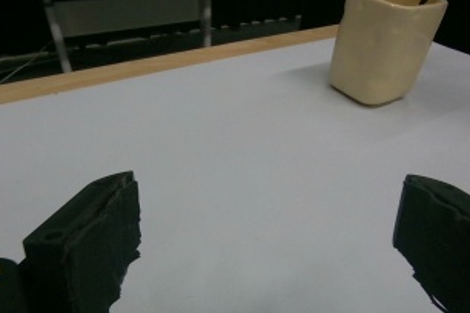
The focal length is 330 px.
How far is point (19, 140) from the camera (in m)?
0.308
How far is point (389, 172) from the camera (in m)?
0.303
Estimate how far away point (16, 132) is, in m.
0.317
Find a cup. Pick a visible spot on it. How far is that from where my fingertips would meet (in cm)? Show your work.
Where the fingertips would meet: at (265, 203), depth ≈ 11.4 cm
Cup: at (389, 23), depth ≈ 32.8 cm
Forward = object depth - fingertip depth = 32.8 - 11.4 = 21.4 cm
Right of the fingertips ≈ 14.2 cm
Down from the fingertips ≈ -16.4 cm
Total distance = √(forward² + right² + down²) = √(21.4² + 14.2² + (-16.4)²) = 30.5 cm
